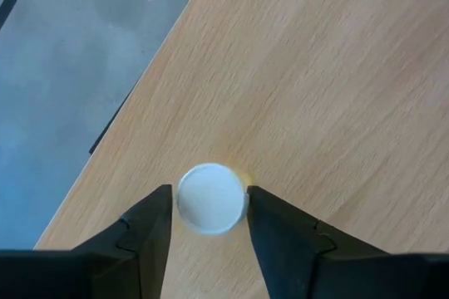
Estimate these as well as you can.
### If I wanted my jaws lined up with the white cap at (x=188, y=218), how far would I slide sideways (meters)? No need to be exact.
Left by 0.01 meters

